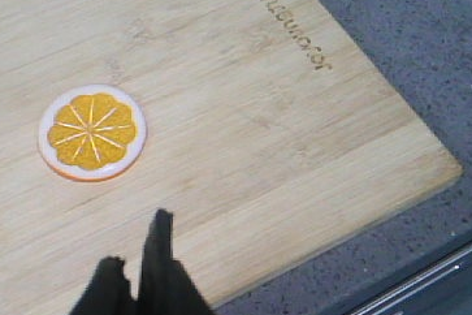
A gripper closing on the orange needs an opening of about 2 inches.
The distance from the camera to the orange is 13 inches.
